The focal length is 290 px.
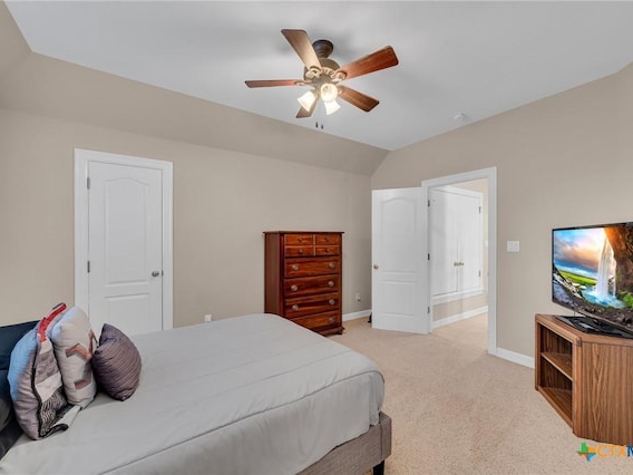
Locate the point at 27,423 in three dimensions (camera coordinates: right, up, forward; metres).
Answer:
(-0.96, -0.61, 0.94)

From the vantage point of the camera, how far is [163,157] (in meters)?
3.16

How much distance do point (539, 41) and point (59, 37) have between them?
336 cm

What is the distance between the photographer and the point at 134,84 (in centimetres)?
256

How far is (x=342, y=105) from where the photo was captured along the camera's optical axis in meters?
3.02

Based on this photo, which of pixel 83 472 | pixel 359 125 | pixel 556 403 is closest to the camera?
pixel 83 472

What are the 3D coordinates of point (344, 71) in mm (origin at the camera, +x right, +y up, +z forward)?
(187, 1100, 1896)

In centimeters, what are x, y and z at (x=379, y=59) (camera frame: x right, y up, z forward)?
(38, 108, 174)

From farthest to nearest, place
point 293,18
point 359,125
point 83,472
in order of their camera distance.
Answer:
1. point 359,125
2. point 293,18
3. point 83,472

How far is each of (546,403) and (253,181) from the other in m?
3.69

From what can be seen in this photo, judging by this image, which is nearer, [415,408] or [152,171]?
[415,408]

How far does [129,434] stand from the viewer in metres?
0.99

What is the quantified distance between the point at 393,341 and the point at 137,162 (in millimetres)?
3609

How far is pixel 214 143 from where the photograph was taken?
3.41 m

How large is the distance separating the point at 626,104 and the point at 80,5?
12.9 feet

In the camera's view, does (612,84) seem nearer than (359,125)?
Yes

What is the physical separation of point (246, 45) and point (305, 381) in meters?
2.21

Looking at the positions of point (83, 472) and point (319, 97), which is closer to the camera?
point (83, 472)

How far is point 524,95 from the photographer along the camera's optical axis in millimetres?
2761

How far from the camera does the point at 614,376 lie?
1802mm

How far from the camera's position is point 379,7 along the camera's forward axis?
171 centimetres

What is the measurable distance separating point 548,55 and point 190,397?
322 centimetres

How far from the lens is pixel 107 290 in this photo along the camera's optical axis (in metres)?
2.88
